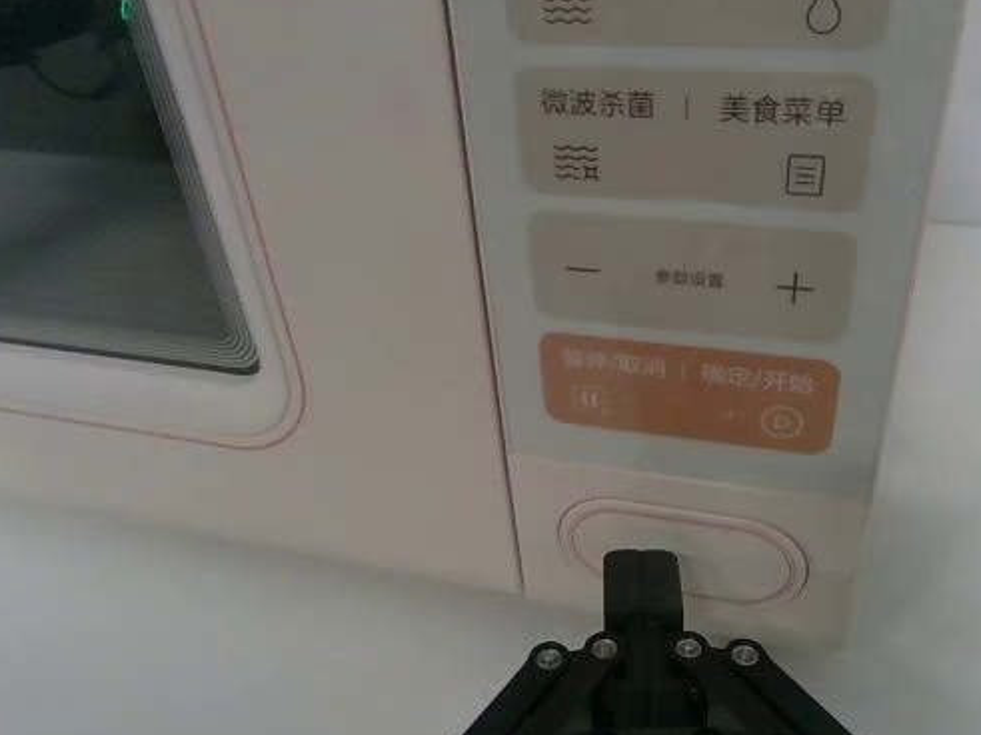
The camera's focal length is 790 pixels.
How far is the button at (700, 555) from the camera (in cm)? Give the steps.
Real size ~ 5.8 cm
Endpoints: (561, 532), (807, 573)
Size in the image = sqrt((807 - 561)**2 + (573 - 532)**2) = 249 px
Depth = focal length * real size / size in the image = 790 * 5.8 / 249 = 18.4 cm
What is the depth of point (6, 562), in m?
0.24
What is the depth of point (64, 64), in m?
0.16
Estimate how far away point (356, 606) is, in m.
0.22
